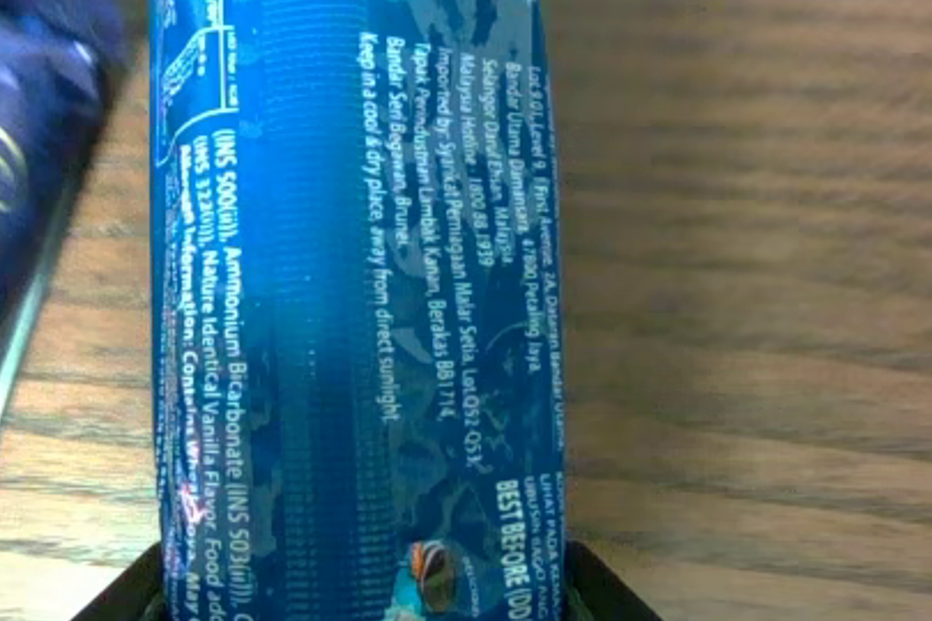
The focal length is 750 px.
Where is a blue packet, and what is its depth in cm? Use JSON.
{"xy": [360, 274], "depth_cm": 7.2}
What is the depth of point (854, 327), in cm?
11.0
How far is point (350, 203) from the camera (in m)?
0.072
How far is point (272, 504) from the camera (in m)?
0.070
